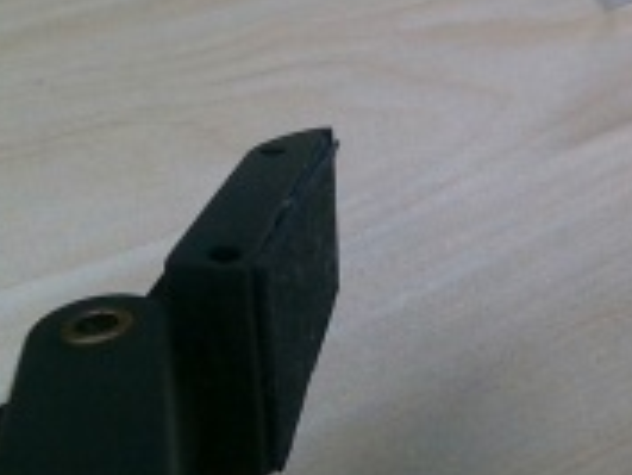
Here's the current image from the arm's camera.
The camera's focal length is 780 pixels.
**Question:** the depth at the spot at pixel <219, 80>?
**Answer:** Estimated at 17 cm.

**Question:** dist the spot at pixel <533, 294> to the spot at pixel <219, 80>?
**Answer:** Roughly 8 cm in a straight line.

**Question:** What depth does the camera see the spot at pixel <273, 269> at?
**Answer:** Estimated at 7 cm.

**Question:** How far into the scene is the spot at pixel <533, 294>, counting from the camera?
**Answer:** The camera is 14 cm from the spot at pixel <533, 294>.

